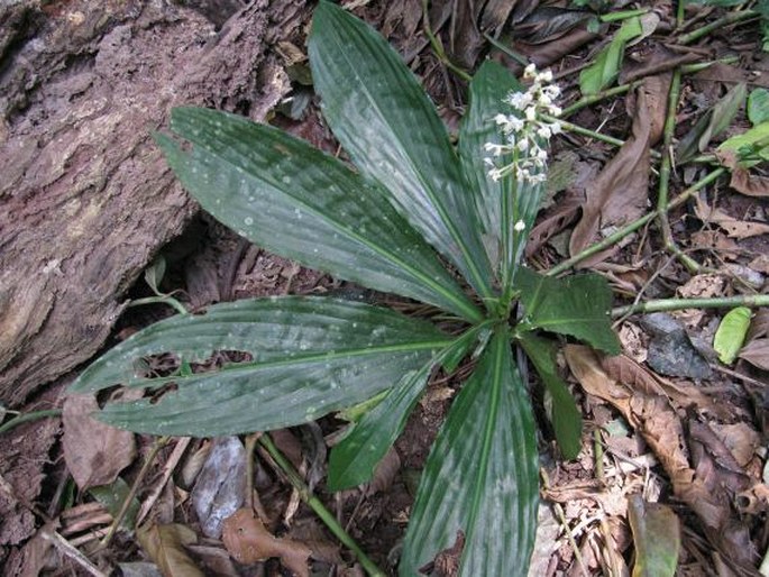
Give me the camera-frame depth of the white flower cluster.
55.8 centimeters
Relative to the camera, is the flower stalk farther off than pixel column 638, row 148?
no
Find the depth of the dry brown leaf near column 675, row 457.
64.6 centimeters
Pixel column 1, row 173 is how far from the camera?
67.9 centimeters
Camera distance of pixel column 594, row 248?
71.7 centimeters
